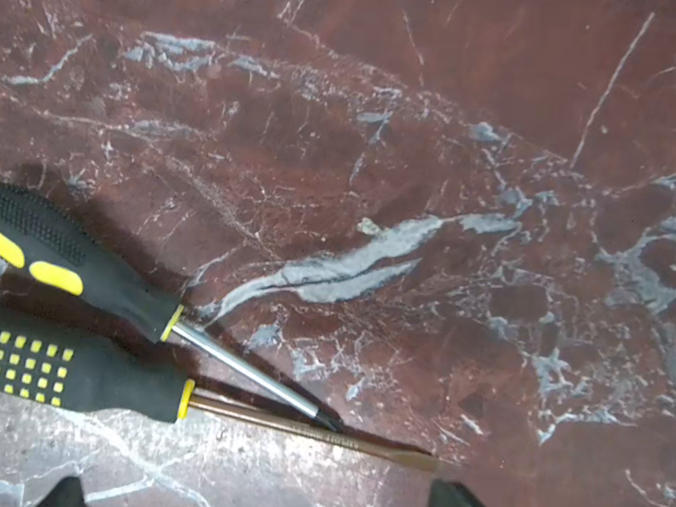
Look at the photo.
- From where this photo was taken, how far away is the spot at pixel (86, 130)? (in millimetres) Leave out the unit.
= 179
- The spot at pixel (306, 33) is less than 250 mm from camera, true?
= yes
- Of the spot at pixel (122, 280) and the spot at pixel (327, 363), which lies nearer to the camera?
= spot at pixel (122, 280)
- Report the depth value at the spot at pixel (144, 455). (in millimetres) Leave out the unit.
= 189
